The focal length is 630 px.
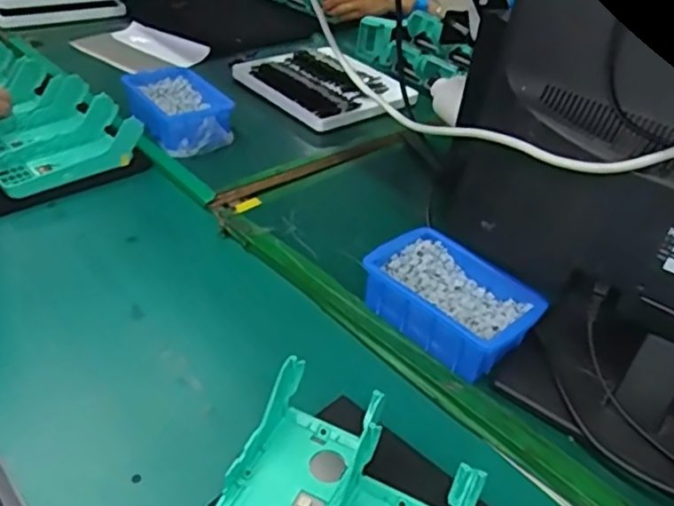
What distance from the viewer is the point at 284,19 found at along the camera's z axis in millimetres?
1382

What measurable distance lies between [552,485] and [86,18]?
1078 millimetres

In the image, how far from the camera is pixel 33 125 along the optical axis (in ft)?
2.69

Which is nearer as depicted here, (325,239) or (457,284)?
(457,284)

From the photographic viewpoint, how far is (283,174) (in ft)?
2.58

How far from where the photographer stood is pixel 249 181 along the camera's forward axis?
0.76 meters

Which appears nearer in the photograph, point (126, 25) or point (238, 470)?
point (238, 470)

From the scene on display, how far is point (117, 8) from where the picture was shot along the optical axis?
3.831 feet

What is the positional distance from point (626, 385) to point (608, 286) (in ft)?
0.26

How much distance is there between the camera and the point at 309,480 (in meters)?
0.45

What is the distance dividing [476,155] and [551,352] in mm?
188

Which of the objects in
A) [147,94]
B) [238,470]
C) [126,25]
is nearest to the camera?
[238,470]

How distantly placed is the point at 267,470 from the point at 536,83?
36.8 centimetres

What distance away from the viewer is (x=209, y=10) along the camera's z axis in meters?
1.27

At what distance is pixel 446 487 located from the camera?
1.447ft

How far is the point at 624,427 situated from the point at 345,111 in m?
0.57

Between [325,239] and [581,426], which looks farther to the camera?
[325,239]

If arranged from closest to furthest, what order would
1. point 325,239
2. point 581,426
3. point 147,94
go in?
1. point 581,426
2. point 325,239
3. point 147,94

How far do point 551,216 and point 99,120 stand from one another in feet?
1.90

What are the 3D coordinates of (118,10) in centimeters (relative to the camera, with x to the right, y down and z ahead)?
(-40.7, -45.2, 117.1)

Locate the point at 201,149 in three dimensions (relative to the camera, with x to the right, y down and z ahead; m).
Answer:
(-0.173, -0.132, 0.802)

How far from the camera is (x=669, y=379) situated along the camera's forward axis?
0.49 m

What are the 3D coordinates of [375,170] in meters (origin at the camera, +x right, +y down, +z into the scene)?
(0.050, -0.106, 0.812)
